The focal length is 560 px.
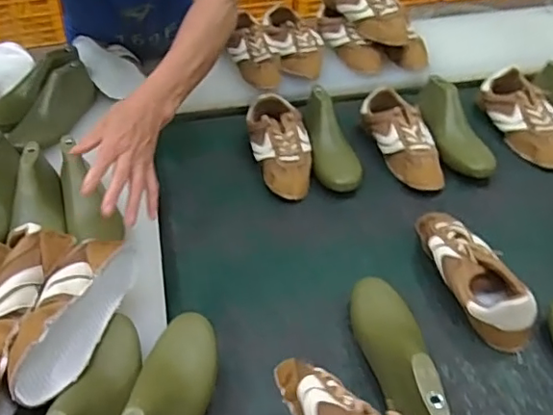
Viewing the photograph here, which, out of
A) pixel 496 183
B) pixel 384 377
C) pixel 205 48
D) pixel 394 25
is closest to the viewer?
pixel 384 377

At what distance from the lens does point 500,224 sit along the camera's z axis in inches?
37.15

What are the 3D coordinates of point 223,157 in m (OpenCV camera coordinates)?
(-0.101, -0.094, 1.050)

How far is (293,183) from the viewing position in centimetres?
93.5

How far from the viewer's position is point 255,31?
1.181m

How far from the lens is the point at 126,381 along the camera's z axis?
1.888 feet

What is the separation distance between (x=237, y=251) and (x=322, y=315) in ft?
0.545

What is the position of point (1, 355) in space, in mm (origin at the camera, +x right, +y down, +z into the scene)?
(-264, 143, 503)

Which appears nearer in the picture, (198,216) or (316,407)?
(316,407)

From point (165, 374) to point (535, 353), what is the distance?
1.528 feet

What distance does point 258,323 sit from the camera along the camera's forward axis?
0.749m

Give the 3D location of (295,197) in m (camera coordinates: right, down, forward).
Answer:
(0.029, -0.015, 0.928)

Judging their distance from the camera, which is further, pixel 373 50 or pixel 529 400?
pixel 373 50

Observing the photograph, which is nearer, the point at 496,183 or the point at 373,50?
the point at 496,183

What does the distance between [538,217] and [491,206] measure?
0.067 meters

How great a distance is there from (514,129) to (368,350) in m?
0.575

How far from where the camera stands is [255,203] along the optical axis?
0.951 m

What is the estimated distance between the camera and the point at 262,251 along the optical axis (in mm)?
853

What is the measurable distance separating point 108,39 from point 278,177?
1.614 feet

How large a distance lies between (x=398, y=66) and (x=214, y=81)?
0.367 metres

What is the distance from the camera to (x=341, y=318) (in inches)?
30.32

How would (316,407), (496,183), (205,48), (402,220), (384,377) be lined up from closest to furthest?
(316,407), (384,377), (205,48), (402,220), (496,183)

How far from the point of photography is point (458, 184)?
993 millimetres
